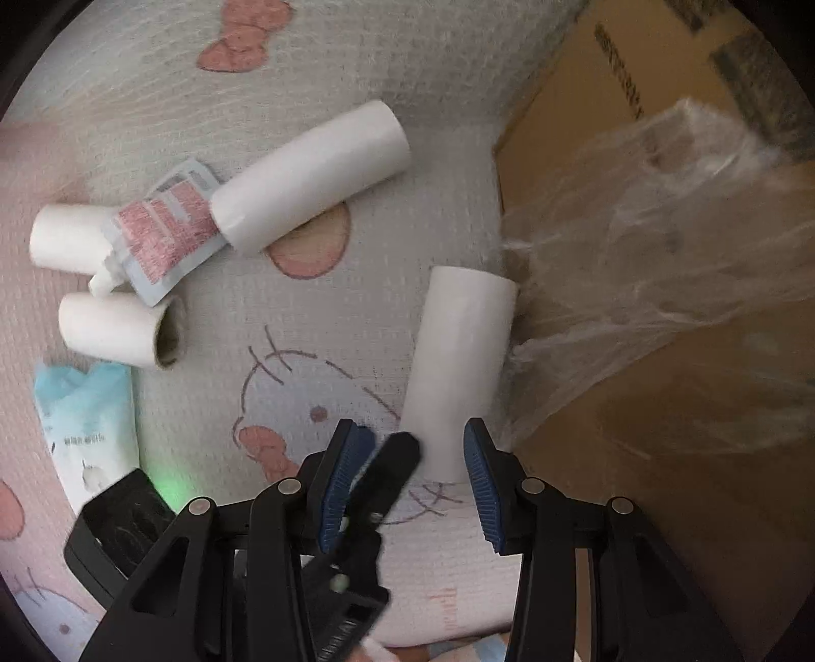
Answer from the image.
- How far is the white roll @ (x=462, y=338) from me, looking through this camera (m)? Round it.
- 0.13 m
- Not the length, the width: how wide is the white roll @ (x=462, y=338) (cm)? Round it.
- 4 cm
